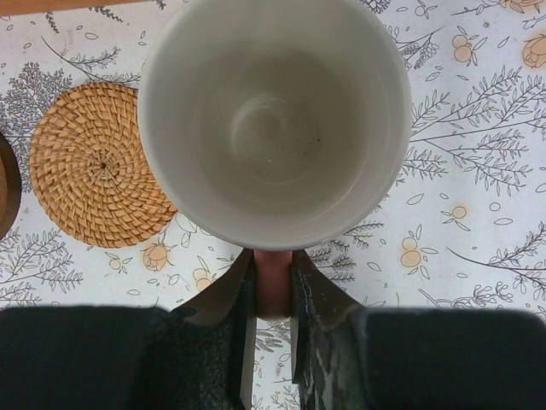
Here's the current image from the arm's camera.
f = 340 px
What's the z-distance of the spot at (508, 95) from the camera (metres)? Close to 0.203 metres.
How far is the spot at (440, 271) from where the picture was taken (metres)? Around 0.218 metres.
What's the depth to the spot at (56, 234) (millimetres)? About 229 millimetres from the camera.
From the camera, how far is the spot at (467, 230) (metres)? 0.214 metres.
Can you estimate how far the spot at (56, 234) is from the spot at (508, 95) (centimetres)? Roughly 30.8 centimetres.
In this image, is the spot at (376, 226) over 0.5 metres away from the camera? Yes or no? no
